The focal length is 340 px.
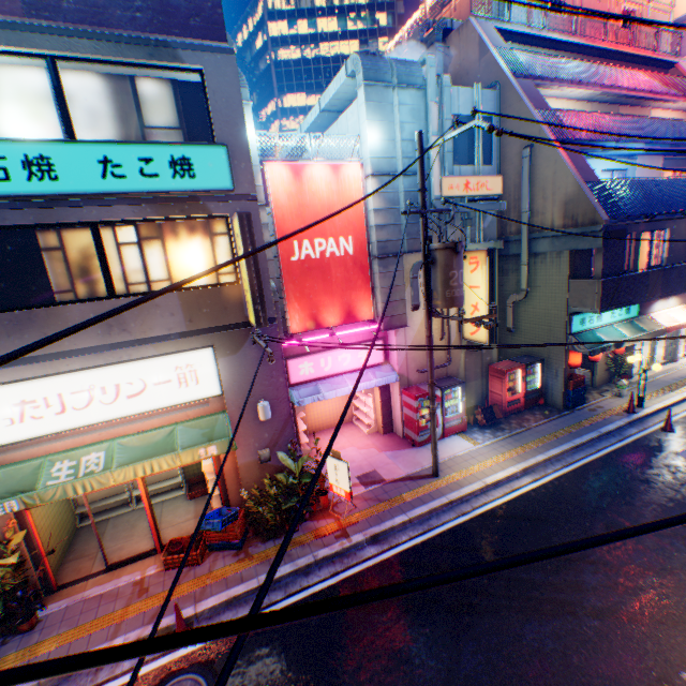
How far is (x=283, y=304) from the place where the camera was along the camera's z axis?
11.3 meters

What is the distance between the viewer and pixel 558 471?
11.0 metres

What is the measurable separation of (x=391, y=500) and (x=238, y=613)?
4.77m

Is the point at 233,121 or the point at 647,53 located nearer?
the point at 233,121

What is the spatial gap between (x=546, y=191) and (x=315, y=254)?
9.66 m

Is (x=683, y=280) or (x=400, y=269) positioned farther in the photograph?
(x=683, y=280)

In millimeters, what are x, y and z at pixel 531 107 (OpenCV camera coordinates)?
(7352, -9196, 13406)

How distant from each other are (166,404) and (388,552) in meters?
6.65

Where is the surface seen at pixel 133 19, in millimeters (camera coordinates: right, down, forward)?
(-4129, -6367, 6758)

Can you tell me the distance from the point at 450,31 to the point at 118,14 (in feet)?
52.4

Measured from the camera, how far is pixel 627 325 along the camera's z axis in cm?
1484

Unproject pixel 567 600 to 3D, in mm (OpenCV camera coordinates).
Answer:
(4624, 5308, 7062)

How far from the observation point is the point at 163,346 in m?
8.00

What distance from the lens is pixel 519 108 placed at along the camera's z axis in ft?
44.9

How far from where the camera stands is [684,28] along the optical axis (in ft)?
17.3

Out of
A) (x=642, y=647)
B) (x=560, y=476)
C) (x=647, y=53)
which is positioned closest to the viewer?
(x=642, y=647)

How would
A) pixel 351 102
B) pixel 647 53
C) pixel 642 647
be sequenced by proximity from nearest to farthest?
pixel 642 647, pixel 351 102, pixel 647 53

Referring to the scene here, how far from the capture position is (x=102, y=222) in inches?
285

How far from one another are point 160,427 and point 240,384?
217 cm

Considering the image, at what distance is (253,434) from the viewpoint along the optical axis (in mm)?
9242

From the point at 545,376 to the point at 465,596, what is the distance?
10.5 metres

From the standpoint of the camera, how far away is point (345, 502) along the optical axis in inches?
407

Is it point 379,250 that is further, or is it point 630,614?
point 379,250
